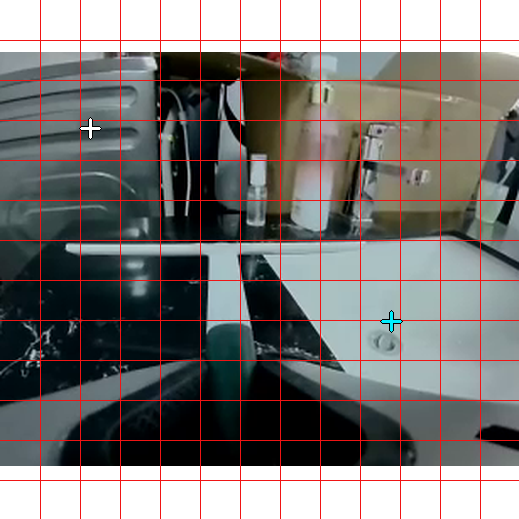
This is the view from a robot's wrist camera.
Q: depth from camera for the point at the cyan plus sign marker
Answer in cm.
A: 24
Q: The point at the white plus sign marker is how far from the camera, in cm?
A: 45
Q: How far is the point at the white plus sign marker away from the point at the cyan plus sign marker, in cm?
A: 64
